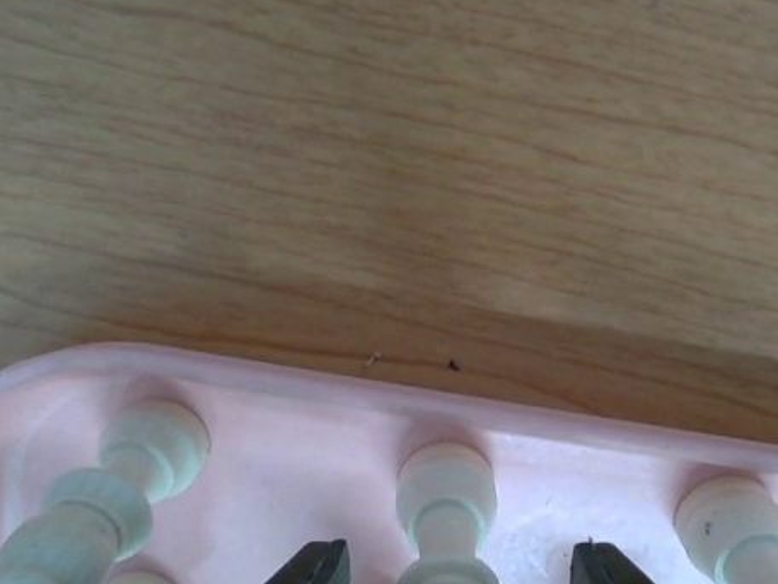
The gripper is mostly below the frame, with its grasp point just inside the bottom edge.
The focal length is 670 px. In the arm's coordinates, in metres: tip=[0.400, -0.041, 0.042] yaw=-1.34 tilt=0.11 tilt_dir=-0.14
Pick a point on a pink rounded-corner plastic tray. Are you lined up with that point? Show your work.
Pink rounded-corner plastic tray: at (311, 449)
Going straight down, the gripper lands at: (462, 582)
Gap right in the image ≈ -0.025 m
Gap up in the image ≈ 0.009 m
Image right, in the arm's axes = (cos(yaw), sin(yaw)) = (cos(-1.34), sin(-1.34)) = (0.229, -0.973)
Image up, in the arm's axes = (-sin(yaw), cos(yaw)) = (0.973, 0.229)
Move = gap right × image right + gap up × image up = -0.025 × (0.229, -0.973) + 0.009 × (0.973, 0.229) = (0.003, 0.026) m
Target = tip + move = (0.400, -0.041) + (0.003, 0.026) = (0.403, -0.015) m
Length of the move = √(0.003² + 0.026²) = 0.026 m
Lined up (within 0.02 m)? 0.026 ≥ 0.02, so no
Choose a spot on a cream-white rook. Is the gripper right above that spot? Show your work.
Cream-white rook: at (52, 564)
Going straight down, the gripper lands at: (462, 582)
Gap right in the image ≈ -0.048 m
Gap up in the image ≈ 0.014 m
Image right, in the arm's axes = (cos(yaw), sin(yaw)) = (cos(-1.34), sin(-1.34)) = (0.229, -0.973)
Image up, in the arm's axes = (-sin(yaw), cos(yaw)) = (0.973, 0.229)
Move = gap right × image right + gap up × image up = -0.048 × (0.229, -0.973) + 0.014 × (0.973, 0.229) = (0.003, 0.050) m
Target = tip + move = (0.400, -0.041) + (0.003, 0.050) = (0.403, 0.009) m
Length of the move = √(0.003² + 0.050²) = 0.050 m
Lined up (within 0.02 m)? 0.050 ≥ 0.02, so no
